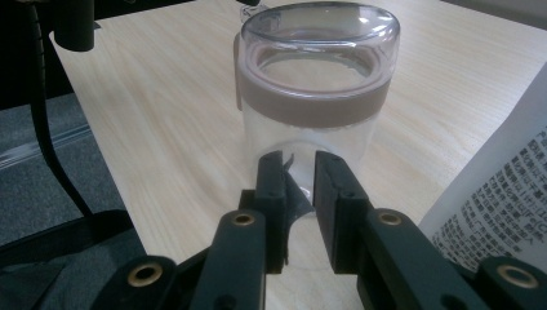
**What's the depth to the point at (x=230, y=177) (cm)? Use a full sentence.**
Measured from the camera, the point at (x=230, y=177) is 21.1 cm away.

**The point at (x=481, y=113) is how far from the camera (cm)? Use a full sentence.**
Seen from the camera, the point at (x=481, y=113) lies at a depth of 26.6 cm.

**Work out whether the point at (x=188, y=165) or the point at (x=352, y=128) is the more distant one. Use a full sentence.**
Between the point at (x=188, y=165) and the point at (x=352, y=128), the more distant from the lens is the point at (x=188, y=165).

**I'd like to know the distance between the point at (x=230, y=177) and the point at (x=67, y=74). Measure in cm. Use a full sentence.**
Taking depth into account, the point at (x=230, y=177) and the point at (x=67, y=74) are 24.8 cm apart.

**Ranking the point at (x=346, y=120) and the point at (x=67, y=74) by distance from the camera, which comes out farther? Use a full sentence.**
Between the point at (x=346, y=120) and the point at (x=67, y=74), the one lying at greater depth is the point at (x=67, y=74).

